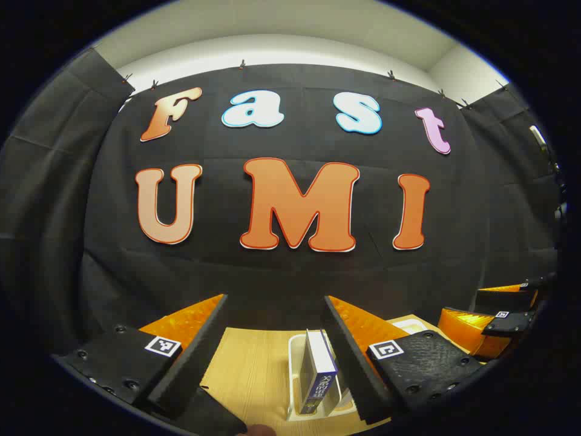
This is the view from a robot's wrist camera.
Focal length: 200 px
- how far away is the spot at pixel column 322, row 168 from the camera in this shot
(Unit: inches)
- 24.8 in, roughly.
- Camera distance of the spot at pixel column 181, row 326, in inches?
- Roughly 3.2 in.
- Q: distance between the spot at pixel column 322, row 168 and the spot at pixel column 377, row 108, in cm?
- 40.0 cm or so.
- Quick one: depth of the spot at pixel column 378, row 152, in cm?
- Maybe 61.9 cm.
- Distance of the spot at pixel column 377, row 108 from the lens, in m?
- Estimated at 0.603 m.
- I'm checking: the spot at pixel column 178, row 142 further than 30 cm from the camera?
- yes
